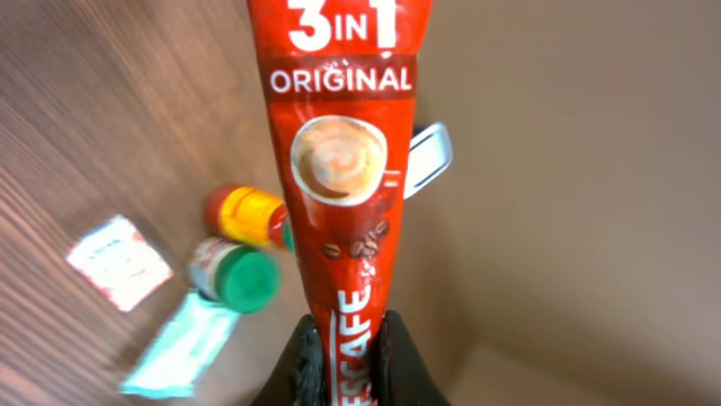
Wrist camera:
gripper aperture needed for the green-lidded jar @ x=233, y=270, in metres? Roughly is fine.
approx. 0.06 m
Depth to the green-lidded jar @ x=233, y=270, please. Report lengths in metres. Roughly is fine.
approx. 0.35 m
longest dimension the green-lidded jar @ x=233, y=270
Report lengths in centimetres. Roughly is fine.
approx. 10 cm
